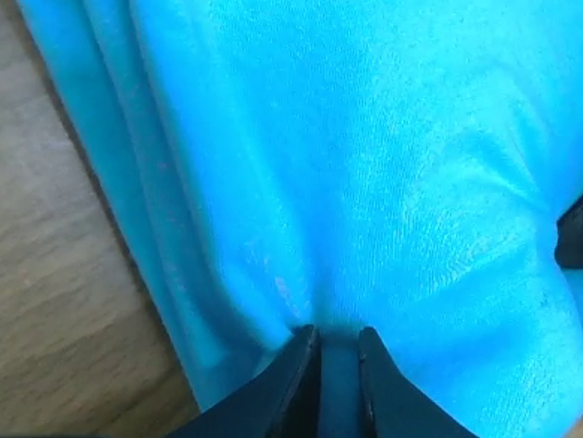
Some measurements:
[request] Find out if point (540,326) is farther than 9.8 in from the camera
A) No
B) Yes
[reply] A) No
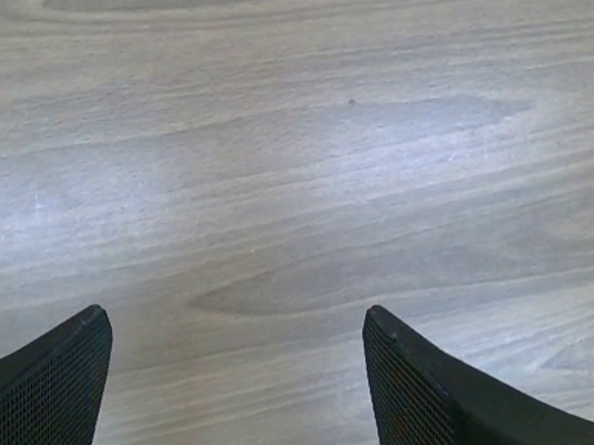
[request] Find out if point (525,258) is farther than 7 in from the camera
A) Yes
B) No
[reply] A) Yes
